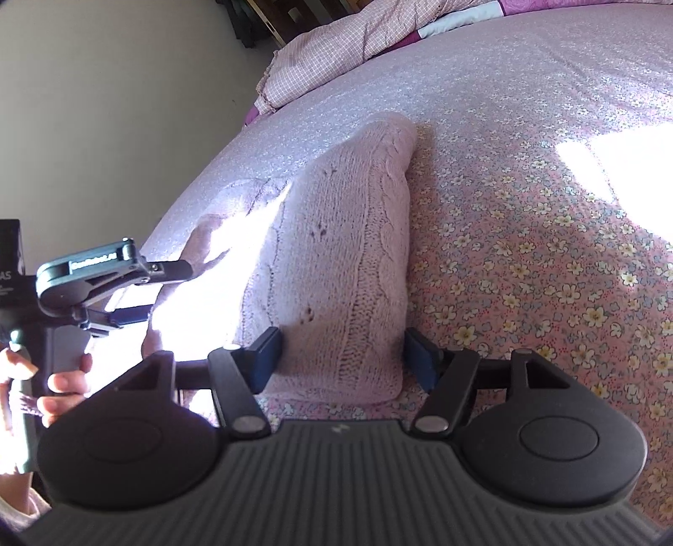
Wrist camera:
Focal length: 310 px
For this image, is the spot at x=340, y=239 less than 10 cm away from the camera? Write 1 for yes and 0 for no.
0
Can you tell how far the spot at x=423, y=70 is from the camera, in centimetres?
around 47.8 cm
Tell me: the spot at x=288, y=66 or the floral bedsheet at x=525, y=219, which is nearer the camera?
the floral bedsheet at x=525, y=219
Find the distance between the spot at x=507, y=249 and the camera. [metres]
around 0.160 m
